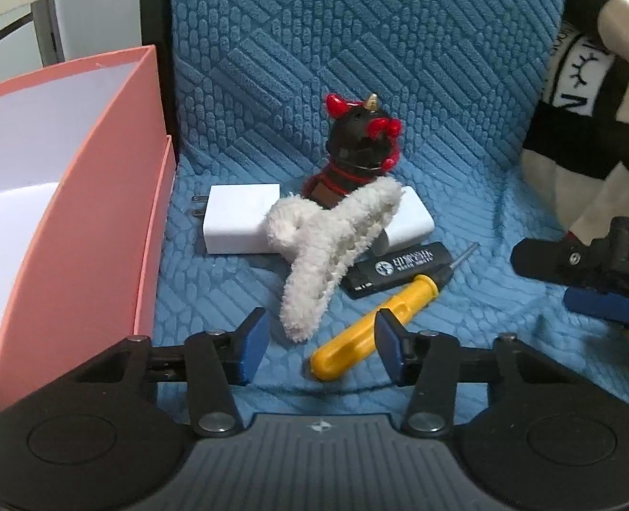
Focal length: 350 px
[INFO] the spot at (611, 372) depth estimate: 7.3 in
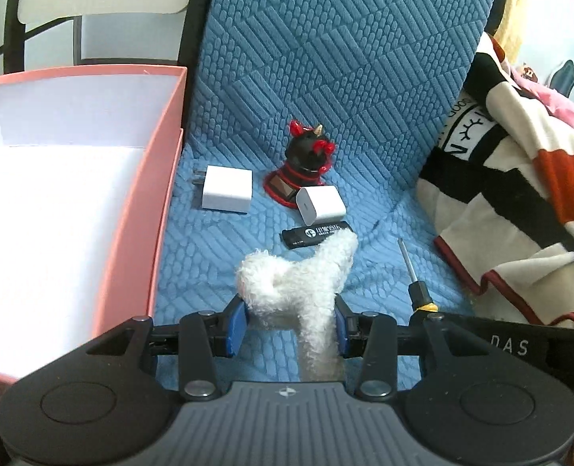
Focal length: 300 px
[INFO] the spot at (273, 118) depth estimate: 14.3 in
